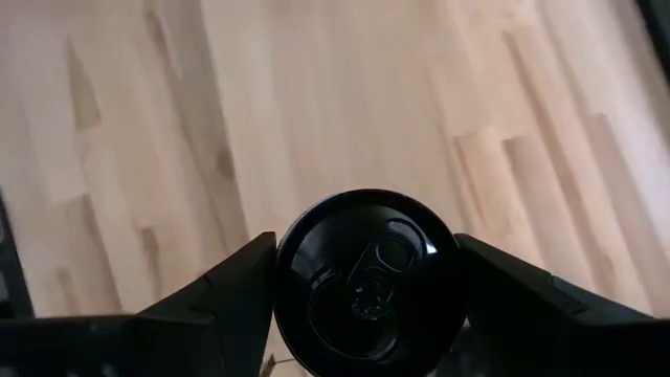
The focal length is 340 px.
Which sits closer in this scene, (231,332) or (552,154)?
(231,332)

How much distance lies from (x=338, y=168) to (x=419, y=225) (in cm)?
22.8

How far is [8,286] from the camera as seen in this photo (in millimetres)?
372

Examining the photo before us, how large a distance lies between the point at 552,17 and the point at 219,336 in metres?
0.449

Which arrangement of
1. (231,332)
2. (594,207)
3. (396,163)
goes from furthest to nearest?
(594,207) > (396,163) > (231,332)

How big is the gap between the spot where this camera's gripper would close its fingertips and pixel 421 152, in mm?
244

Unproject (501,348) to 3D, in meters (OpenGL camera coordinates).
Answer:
(0.037, -0.037, -0.078)

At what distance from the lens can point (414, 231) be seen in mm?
98

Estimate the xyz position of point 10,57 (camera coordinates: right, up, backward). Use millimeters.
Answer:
(-379, 150, -385)

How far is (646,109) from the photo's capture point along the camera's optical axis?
35.8 centimetres

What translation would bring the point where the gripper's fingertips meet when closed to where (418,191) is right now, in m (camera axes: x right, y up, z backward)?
(0.066, 0.016, -0.230)

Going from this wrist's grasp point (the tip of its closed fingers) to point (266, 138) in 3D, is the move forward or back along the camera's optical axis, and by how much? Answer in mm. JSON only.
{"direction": "forward", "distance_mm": 217}

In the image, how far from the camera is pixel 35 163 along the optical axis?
1.240 ft

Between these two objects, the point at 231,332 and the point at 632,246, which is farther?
the point at 632,246

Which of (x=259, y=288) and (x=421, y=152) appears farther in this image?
(x=421, y=152)

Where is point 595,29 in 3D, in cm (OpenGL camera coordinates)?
(27.5, 17.2, -36.3)

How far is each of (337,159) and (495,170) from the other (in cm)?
17.3

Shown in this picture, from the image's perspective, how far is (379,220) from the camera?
98 mm

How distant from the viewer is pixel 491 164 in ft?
1.186

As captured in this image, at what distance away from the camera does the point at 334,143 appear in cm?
32.4

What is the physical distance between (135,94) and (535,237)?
0.465 metres

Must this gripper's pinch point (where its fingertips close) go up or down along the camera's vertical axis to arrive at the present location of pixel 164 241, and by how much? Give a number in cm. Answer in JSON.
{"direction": "down", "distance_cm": 4.0}

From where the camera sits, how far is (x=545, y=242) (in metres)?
0.356

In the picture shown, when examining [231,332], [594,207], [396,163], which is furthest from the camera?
[594,207]

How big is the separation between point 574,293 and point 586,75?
39.3 centimetres

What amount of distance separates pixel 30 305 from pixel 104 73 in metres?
0.270

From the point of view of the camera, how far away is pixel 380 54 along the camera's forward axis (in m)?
0.332
